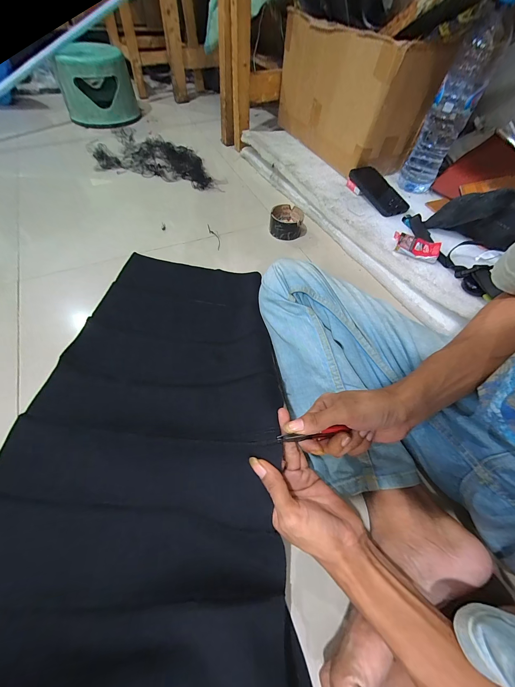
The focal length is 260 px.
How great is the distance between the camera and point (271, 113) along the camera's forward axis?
3.567ft

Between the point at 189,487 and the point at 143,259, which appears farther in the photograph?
the point at 143,259

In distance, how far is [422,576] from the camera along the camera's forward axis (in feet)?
0.890

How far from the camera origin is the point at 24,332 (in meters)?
0.468

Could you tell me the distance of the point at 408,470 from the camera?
33.4 cm

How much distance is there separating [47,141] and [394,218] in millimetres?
1089

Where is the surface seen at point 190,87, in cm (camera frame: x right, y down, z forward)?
(-28.3, -108.0, 110.5)

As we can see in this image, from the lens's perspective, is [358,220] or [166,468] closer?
[166,468]

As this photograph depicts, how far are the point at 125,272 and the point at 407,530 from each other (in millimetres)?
634

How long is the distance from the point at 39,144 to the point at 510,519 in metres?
1.359

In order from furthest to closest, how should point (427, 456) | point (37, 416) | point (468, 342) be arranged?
point (37, 416) > point (427, 456) > point (468, 342)

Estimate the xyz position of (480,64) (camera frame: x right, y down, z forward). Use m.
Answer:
(0.437, -0.547, 0.514)

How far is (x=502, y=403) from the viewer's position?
235mm

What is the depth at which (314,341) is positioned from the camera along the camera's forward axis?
0.393m

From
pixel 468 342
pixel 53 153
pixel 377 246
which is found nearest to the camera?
pixel 468 342

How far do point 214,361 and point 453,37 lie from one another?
29.85 inches

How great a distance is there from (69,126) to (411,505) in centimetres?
135.7

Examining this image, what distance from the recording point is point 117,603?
0.277 metres

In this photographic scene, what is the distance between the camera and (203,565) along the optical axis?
290mm

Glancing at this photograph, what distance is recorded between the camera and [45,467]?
13.66 inches

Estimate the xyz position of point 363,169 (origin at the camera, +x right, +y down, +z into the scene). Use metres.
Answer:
(0.277, -0.455, 0.686)

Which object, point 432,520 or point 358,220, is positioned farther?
point 358,220

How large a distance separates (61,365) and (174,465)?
0.268 m
